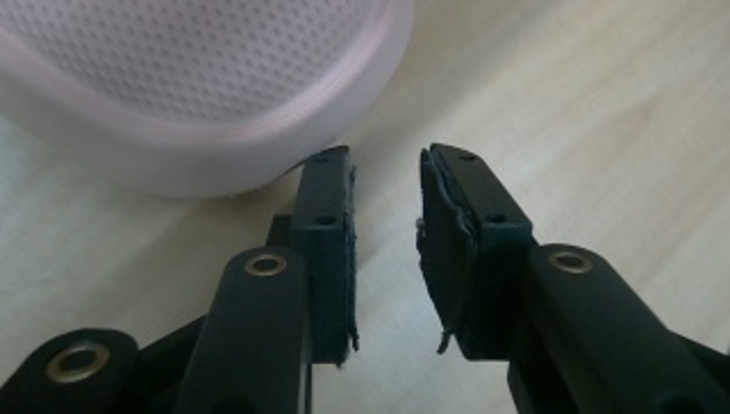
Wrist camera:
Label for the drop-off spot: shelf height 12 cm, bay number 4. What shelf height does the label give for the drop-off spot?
12 cm
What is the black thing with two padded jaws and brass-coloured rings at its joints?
a robot gripper
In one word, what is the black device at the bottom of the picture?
gripper
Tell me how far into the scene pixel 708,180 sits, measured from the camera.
161 mm
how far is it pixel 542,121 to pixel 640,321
96 mm
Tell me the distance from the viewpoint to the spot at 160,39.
95 mm
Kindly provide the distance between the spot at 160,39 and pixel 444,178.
62 mm
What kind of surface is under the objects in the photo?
They are over a pale surface with a light wood grain.
